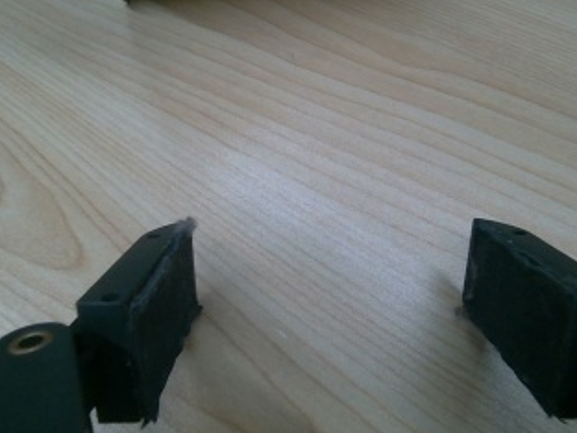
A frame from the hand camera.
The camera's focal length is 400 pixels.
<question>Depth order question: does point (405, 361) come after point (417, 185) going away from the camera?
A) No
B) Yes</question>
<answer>A)</answer>
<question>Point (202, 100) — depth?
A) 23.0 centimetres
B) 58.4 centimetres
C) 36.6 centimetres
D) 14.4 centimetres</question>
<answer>D)</answer>
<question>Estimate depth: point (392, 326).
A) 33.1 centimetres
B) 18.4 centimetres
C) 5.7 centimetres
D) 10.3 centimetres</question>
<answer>D)</answer>
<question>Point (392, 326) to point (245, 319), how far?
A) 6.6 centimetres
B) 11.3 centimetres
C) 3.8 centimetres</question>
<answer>C)</answer>
